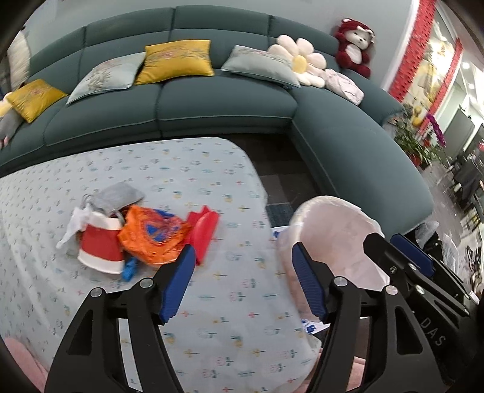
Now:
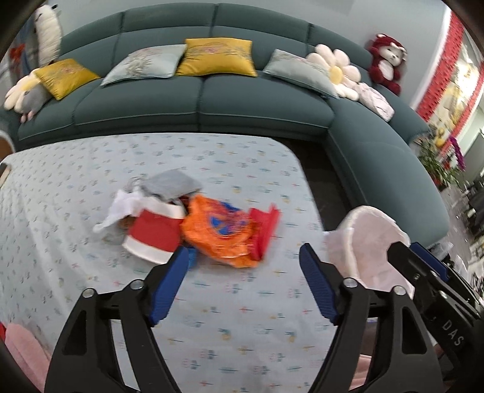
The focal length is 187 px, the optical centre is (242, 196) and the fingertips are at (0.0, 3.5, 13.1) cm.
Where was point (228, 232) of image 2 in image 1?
[163, 239]
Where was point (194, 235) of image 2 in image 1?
[130, 244]
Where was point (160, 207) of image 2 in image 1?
[98, 221]
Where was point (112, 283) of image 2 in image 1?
[76, 292]
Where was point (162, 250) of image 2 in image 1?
[107, 260]
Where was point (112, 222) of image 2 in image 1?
[68, 238]
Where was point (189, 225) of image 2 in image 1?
[125, 235]
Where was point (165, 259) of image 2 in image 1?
[113, 268]
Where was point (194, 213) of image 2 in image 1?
[129, 224]
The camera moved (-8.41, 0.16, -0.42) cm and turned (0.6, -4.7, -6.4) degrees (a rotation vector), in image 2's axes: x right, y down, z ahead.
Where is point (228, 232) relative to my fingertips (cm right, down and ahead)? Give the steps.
Match in image 1: (163, 239)
Lens distortion: too large to triangulate
Depth ≈ 27.0 cm
Right of the camera = (x - centre x) · depth / focal length = (228 - 242) · 27.0 / 187 = -2.0 cm
Down from the camera = (y - centre y) · depth / focal length = (232 - 196) · 27.0 / 187 = 5.2 cm
Offset = (right, down, depth) - fingertips = (-2.0, 5.2, 27.0) - (0.0, 3.5, 13.1) = (-2.0, 1.7, 13.9) cm
Between the fingers? no
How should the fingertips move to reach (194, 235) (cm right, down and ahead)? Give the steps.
Match in image 1: (130, 244)
Lens distortion: too large to triangulate
Depth ≈ 24.7 cm
Right of the camera ≈ -6.6 cm
Down from the camera ≈ 5.3 cm
Offset = (right, down, depth) - fingertips = (-6.6, 5.3, 24.7) - (0.0, 3.5, 13.1) = (-6.6, 1.8, 11.6) cm
Between the fingers? no
